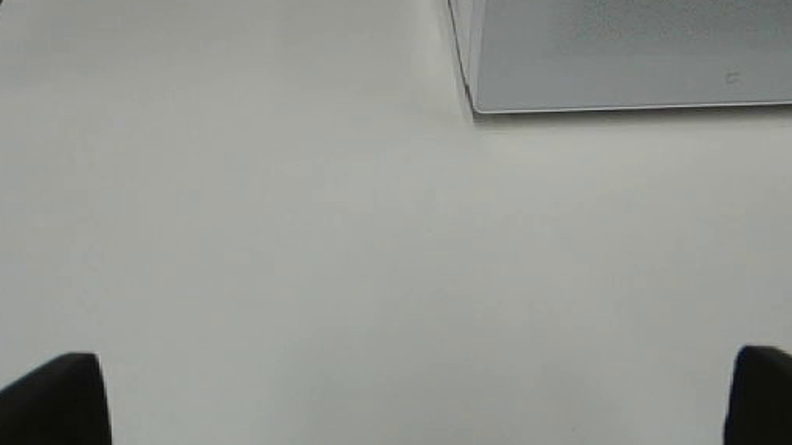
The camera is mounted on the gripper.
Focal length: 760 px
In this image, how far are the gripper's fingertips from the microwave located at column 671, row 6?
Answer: 315mm.
